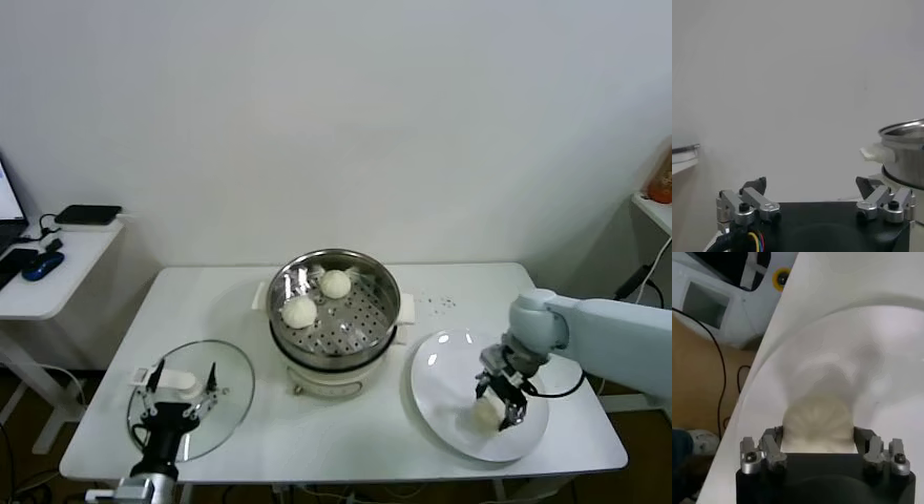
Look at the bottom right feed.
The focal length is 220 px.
Operator: How far is the plate @ x=914, y=389 located from the spot at pixel x=709, y=402?
(A) 213 cm (B) 49 cm (C) 102 cm (D) 445 cm
Robot: (C)
Operator: Tell me the distance from the viewpoint to the plate @ x=914, y=389.
(A) 51 cm (B) 12 cm (C) 25 cm (D) 102 cm
Robot: (C)
Operator: Looking at this photo, would you say the spot at pixel x=808, y=403 is nearer to the camera than the spot at pixel x=754, y=306?
(A) No (B) Yes
Robot: (B)
Operator: Estimate the camera's range to the spot at pixel x=904, y=305.
(A) 44 cm (B) 26 cm (C) 16 cm (D) 73 cm
Robot: (B)
Operator: Say how much deeper the spot at pixel x=840, y=375 sits than the spot at pixel x=879, y=479.
(A) 34 cm (B) 13 cm (C) 21 cm (D) 55 cm
Robot: (B)
Operator: For this image, is the spot at pixel x=711, y=341 less than 200 cm away from the camera?
(A) No (B) Yes
Robot: (B)
Operator: Give the depth of the spot at pixel x=709, y=402 relative to the camera.
(A) 110 cm (B) 62 cm (C) 35 cm
Robot: (A)
